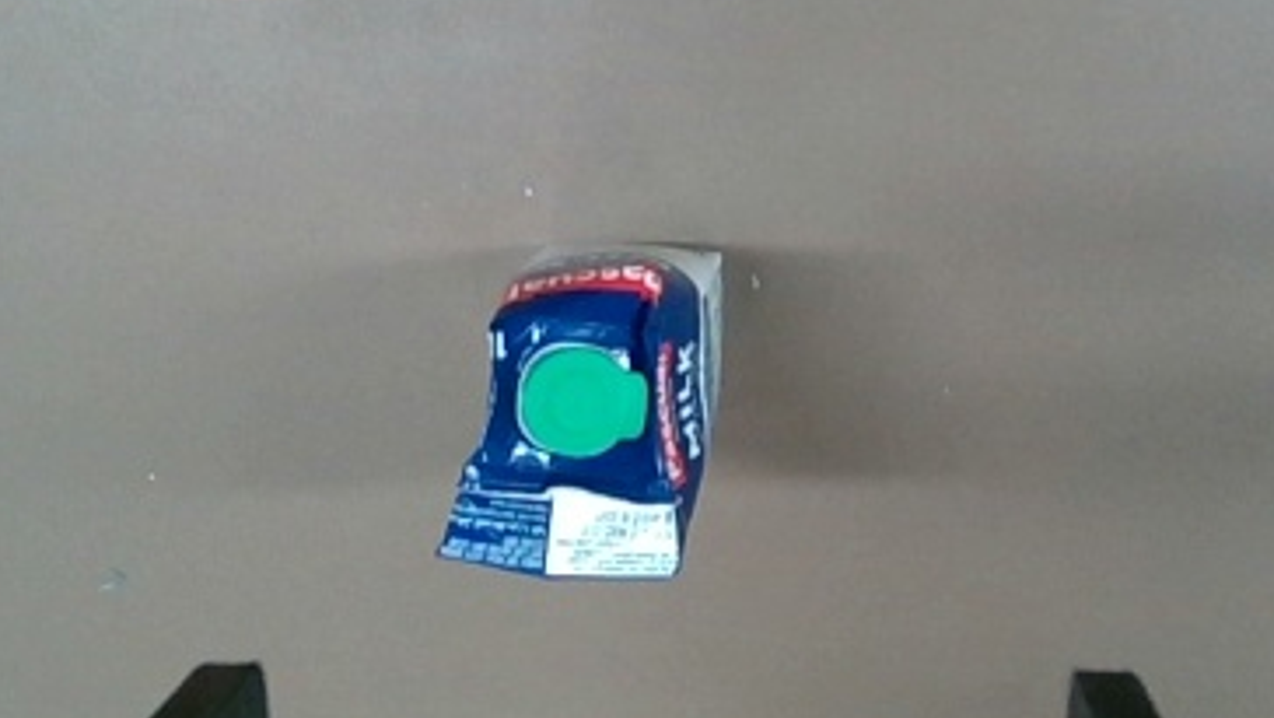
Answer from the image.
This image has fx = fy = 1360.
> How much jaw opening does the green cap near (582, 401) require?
3.6cm
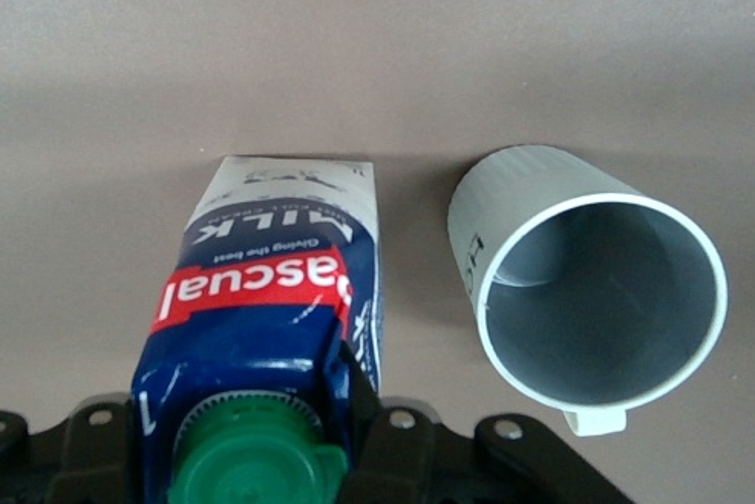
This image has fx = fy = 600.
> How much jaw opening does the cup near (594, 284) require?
7.9cm
